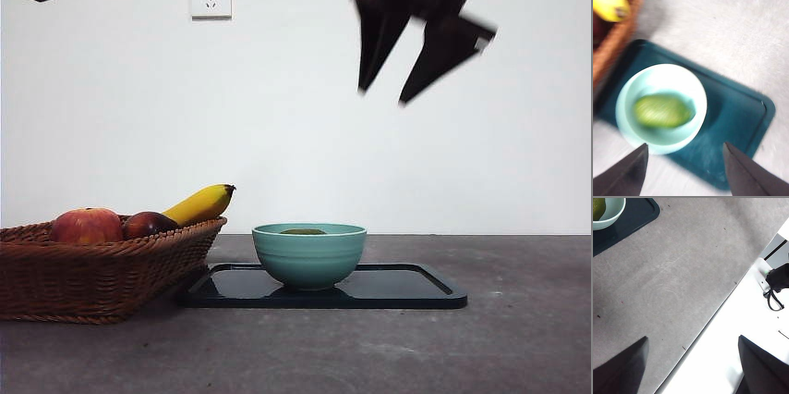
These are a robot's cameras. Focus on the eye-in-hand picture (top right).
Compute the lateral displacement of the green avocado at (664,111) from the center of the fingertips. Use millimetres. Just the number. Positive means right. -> -29
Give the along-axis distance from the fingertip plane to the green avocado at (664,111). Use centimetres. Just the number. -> 13.6
